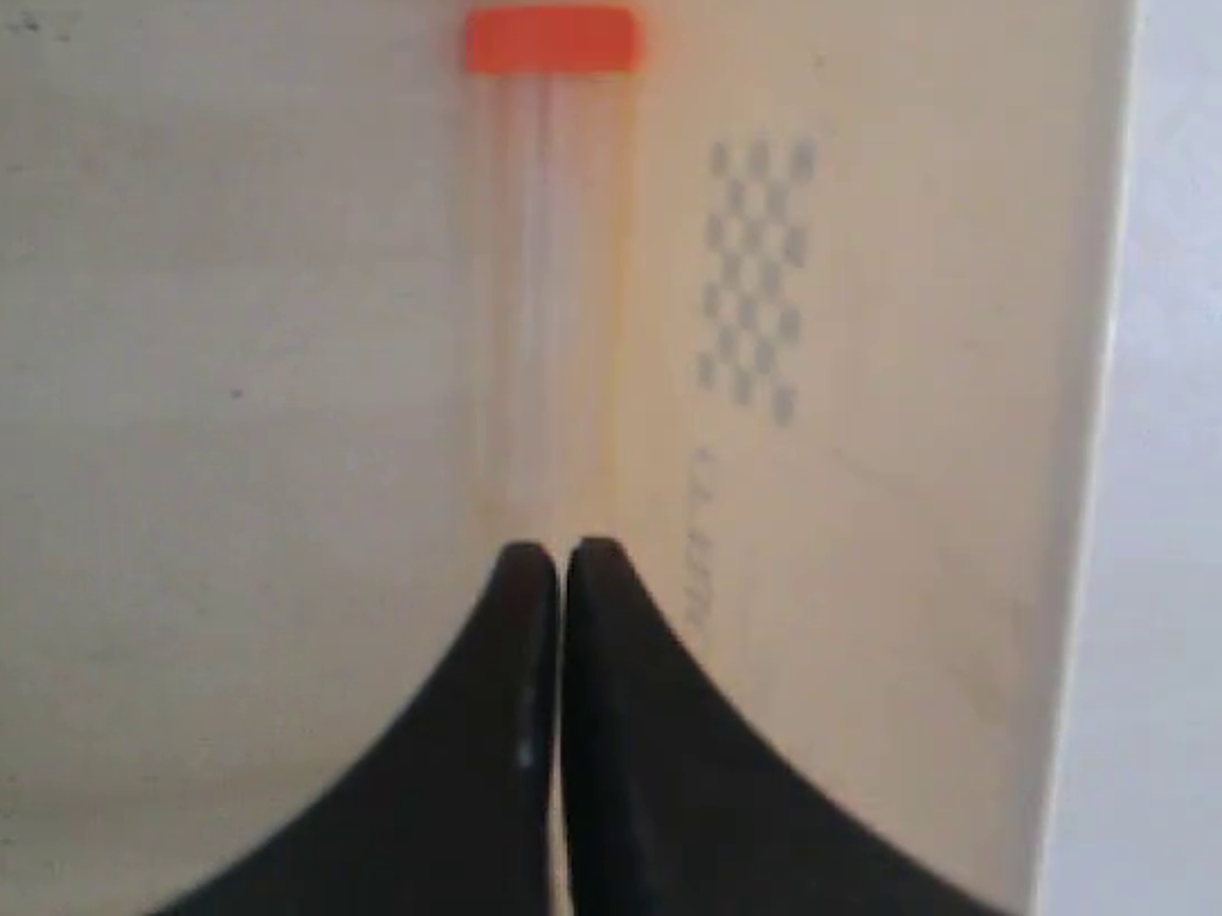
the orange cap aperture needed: 1.3 cm
